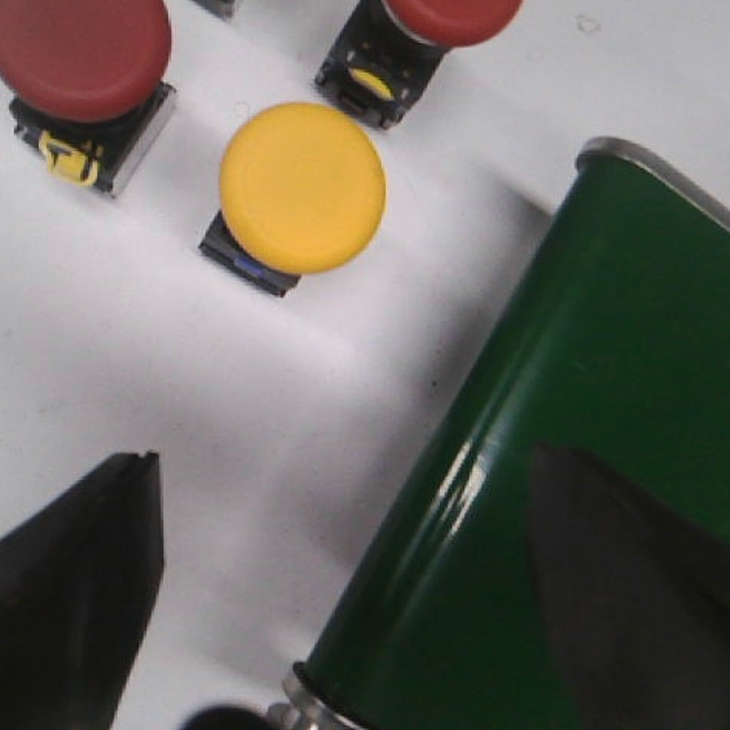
the red button seen at x=82, y=54 depth - 6 inches
